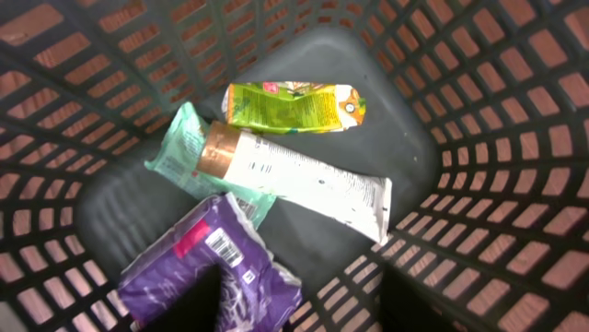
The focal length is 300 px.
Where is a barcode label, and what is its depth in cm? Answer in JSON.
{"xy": [217, 241], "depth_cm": 24.6}
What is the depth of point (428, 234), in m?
0.27
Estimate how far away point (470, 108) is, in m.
0.26
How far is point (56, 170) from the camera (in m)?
0.24
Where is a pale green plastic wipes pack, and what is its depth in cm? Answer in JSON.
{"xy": [175, 162], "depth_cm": 30.5}
